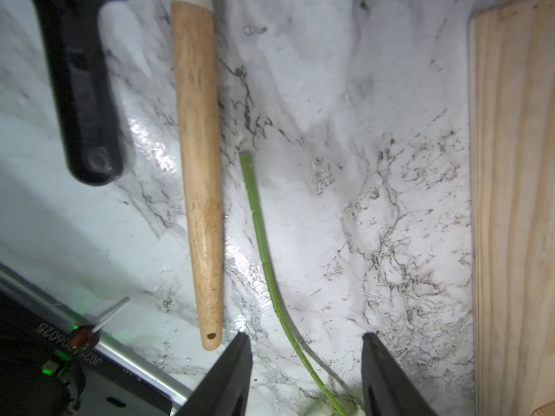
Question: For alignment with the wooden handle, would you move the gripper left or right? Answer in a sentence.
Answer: Compared with the jaws, the wooden handle is off to the left.

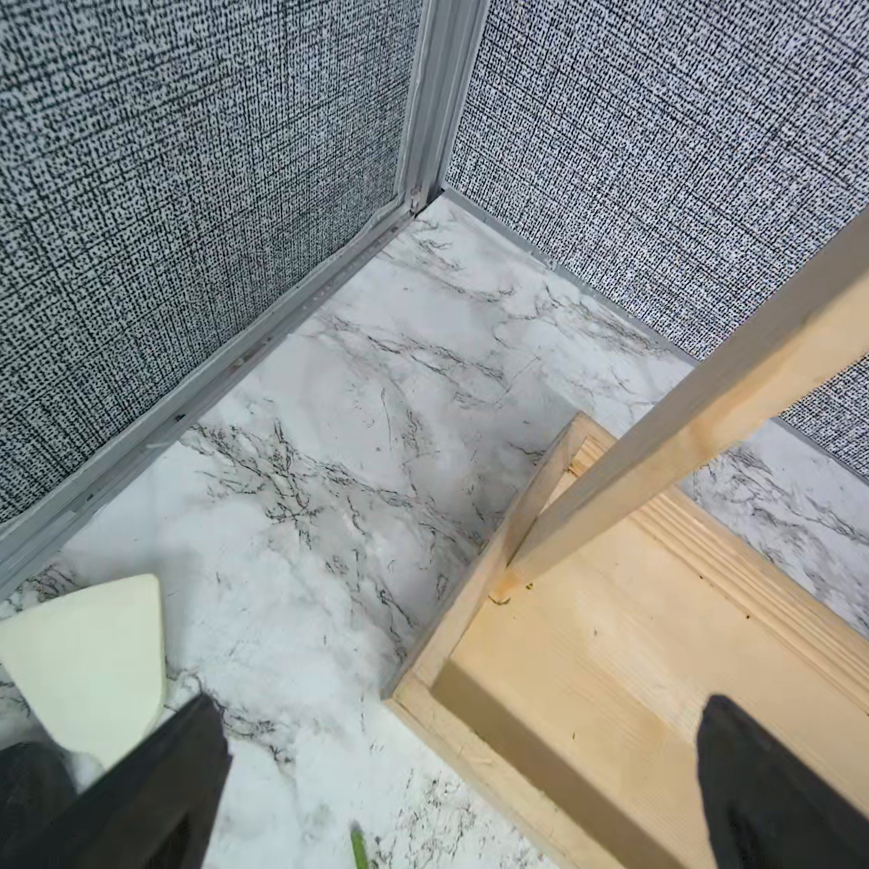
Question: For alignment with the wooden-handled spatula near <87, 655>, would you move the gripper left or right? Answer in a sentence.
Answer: Compared with the jaws, the wooden-handled spatula near <87, 655> is off to the left.

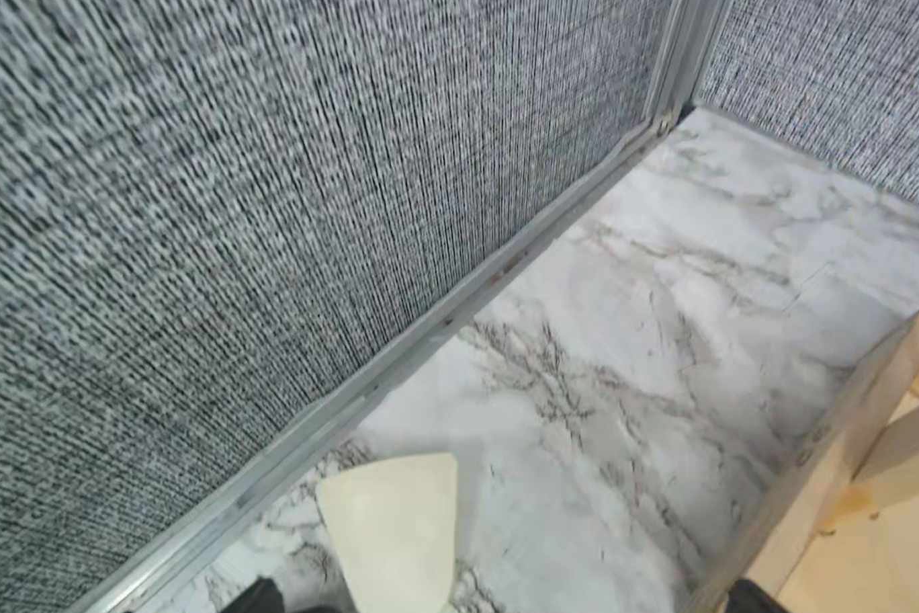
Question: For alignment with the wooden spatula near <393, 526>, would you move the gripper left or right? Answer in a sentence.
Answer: Compared with the jaws, the wooden spatula near <393, 526> is off to the left.

